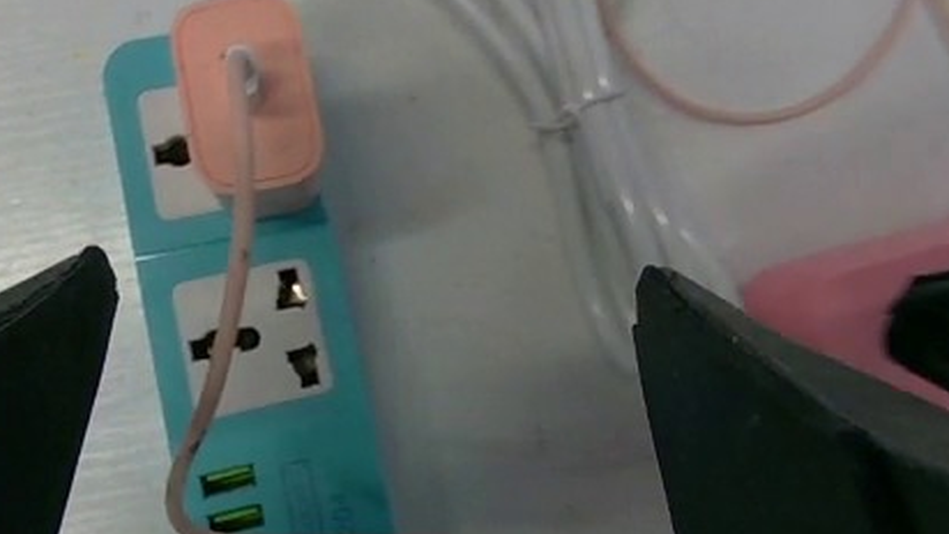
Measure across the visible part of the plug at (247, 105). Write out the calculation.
Physical span ~ 2.7 cm
Endpoints: (185, 118), (314, 93)
Apparent span = sqrt((314 - 185)**2 + (118 - 93)**2) = 131 px
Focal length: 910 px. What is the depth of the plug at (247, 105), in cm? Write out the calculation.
Distance from the camera = focal length * physical span / apparent span = 910 * 2.7 / 131 = 18.8 cm
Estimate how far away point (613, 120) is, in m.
0.24
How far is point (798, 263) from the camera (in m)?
0.24
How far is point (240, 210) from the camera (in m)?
0.19
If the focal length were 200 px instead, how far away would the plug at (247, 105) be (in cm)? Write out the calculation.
Distance from the camera = focal length * physical span / apparent span = 200 * 2.7 / 131 = 4.1 cm
